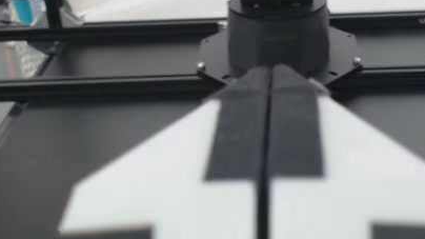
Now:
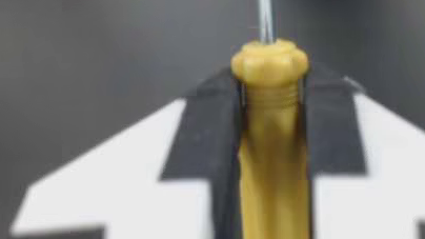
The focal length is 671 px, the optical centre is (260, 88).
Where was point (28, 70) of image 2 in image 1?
[60, 175]
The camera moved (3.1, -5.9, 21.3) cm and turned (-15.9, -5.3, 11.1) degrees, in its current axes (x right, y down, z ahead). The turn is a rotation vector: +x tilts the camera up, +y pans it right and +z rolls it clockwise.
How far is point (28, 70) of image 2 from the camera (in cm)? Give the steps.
Same point in image 1: (60, 175)
Lens distortion: small
Without the rotation = (60, 175) rotated by (15.9, 5.3, -11.1) degrees = (129, 19)
Disparity in x = 129 − 28 = 101 px
Pixels from centre = 129 − 260 = -131 px
Depth = (focal length × move right − pixels from centre × move ahead) / disparity = (671 × 3.1 − (-131) × 21.3) / 101 = (2080.1 − (-2790.3)) / 101 = 4870.4 / 101 = 48.2 cm
